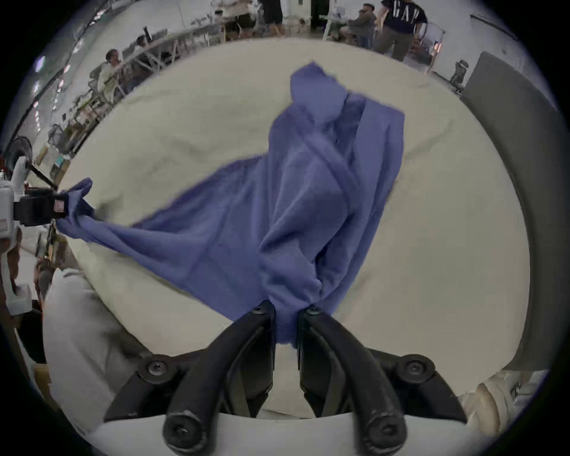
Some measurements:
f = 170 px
| closer one (the surface at (425, 164), the surface at (240, 95)) | The surface at (425, 164) |
| nearest to cam (the surface at (400, 101)|the surface at (398, 135)) | The surface at (398, 135) |
| the surface at (221, 143) z-depth | 8.7 in |
